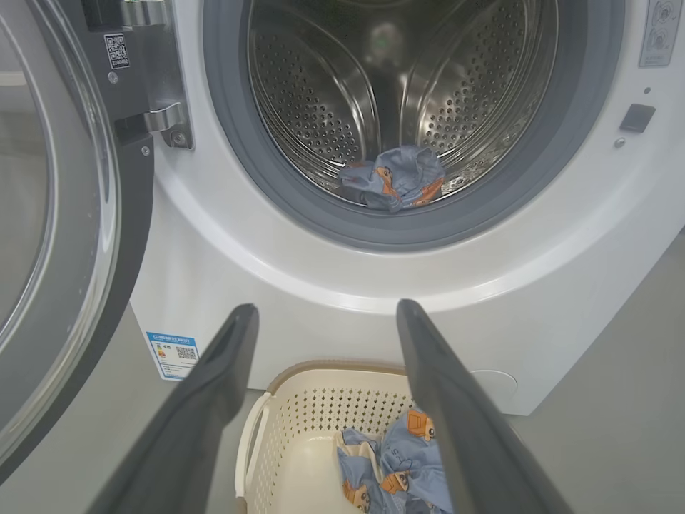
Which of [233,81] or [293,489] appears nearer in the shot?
[233,81]

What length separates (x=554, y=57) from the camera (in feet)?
0.954

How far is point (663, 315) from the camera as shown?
76.5 cm

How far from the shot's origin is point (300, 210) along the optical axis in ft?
1.179

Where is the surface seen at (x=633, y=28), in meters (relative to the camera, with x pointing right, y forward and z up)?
(0.216, 0.246, 0.170)

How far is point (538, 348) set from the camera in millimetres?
441

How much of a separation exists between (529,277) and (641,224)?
11.0 cm

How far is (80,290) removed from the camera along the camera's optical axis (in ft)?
0.593

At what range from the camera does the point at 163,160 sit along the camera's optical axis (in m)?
0.318

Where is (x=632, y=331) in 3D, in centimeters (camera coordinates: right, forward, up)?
(60.1, 71.8, -15.5)

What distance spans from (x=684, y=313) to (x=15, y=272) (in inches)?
44.60

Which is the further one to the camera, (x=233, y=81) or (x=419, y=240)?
(x=419, y=240)

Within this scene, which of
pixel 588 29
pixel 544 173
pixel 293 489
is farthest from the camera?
pixel 293 489

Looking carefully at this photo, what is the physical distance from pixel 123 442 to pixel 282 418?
0.226 metres

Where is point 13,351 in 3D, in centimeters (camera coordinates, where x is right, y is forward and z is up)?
(-17.5, 17.7, -5.0)

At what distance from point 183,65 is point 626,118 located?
369 mm

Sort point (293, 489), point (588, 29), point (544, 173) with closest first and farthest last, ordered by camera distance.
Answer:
point (588, 29) < point (544, 173) < point (293, 489)

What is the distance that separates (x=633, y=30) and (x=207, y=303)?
1.549 ft

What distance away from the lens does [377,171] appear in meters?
0.406

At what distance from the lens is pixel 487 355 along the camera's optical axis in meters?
0.454

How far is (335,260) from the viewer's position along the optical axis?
39.3 cm

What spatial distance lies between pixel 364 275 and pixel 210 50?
26.4 centimetres

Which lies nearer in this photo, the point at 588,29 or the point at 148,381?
the point at 588,29
